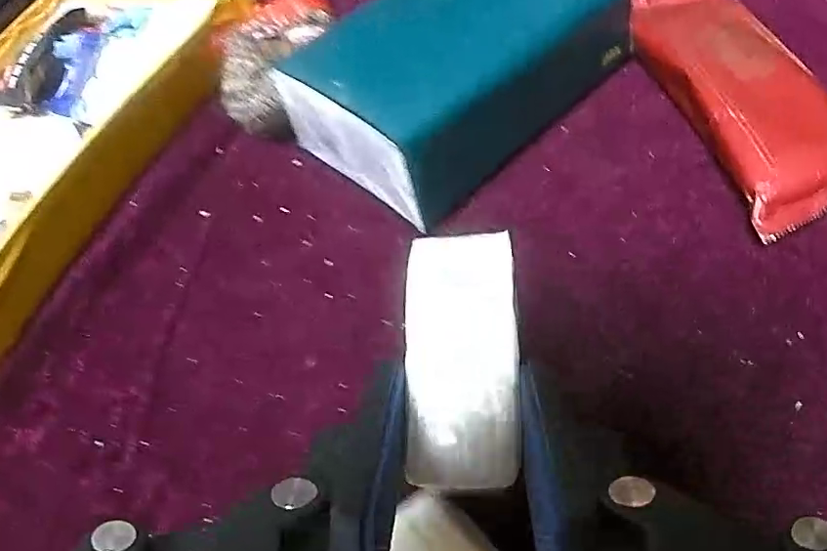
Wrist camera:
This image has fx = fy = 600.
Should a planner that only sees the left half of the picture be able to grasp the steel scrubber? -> yes
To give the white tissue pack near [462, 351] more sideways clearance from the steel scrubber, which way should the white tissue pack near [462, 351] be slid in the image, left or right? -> right
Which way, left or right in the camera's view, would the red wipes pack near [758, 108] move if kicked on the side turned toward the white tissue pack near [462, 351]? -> right
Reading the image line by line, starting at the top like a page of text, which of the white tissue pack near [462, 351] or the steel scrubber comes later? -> the white tissue pack
